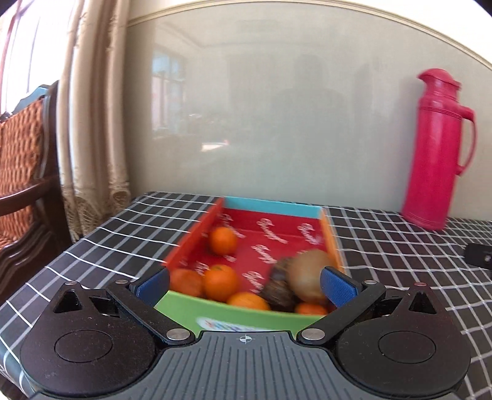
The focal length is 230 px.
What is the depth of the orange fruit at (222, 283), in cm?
23.7
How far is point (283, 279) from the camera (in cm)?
23.6
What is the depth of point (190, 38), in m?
0.468
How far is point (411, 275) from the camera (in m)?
0.270
